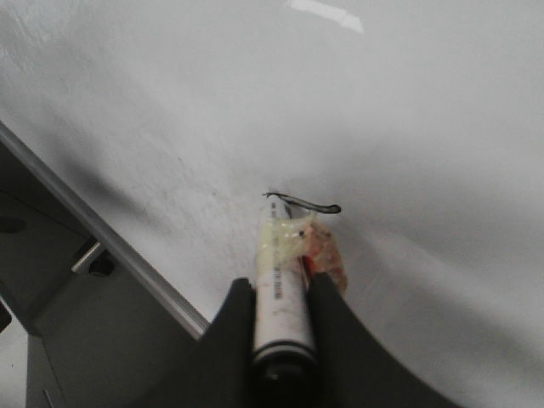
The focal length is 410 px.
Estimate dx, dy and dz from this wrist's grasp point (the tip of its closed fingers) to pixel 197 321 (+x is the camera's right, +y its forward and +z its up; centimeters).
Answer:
(-5.1, 15.5, -5.1)

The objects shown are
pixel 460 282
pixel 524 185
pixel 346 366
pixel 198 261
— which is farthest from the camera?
pixel 198 261

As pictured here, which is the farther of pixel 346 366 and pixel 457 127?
pixel 457 127

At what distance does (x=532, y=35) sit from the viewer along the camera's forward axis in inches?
4.86

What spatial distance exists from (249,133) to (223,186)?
0.116 ft

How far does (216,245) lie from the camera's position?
23.6 cm

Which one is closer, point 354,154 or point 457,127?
point 457,127

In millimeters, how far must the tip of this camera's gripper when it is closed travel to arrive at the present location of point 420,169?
76

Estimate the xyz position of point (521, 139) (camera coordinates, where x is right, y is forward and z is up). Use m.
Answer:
(0.077, 0.132, 0.017)

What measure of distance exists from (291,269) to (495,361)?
0.105m

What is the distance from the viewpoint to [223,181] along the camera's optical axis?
21.7cm

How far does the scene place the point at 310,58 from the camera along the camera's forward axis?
0.167 metres

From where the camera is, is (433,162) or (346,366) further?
(433,162)

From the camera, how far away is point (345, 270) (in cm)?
18.7

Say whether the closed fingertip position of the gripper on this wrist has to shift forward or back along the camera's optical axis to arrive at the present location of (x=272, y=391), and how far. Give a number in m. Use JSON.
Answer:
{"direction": "back", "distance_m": 0.044}

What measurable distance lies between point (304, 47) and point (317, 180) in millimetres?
55

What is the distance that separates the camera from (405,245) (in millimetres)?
166

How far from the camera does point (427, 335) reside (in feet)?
0.566

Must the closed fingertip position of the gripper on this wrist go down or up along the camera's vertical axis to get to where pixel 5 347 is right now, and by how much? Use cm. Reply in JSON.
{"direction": "down", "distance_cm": 12.7}

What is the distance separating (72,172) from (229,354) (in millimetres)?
288

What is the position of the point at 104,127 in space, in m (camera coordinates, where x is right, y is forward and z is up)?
(-0.111, 0.272, 0.044)

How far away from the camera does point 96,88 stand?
265mm

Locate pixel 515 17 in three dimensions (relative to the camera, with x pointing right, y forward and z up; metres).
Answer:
(0.071, 0.125, 0.053)

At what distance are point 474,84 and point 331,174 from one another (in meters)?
0.064

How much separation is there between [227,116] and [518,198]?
128 millimetres

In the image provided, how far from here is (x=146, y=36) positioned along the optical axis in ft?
0.723

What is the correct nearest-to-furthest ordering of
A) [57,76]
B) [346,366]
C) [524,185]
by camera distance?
1. [346,366]
2. [524,185]
3. [57,76]
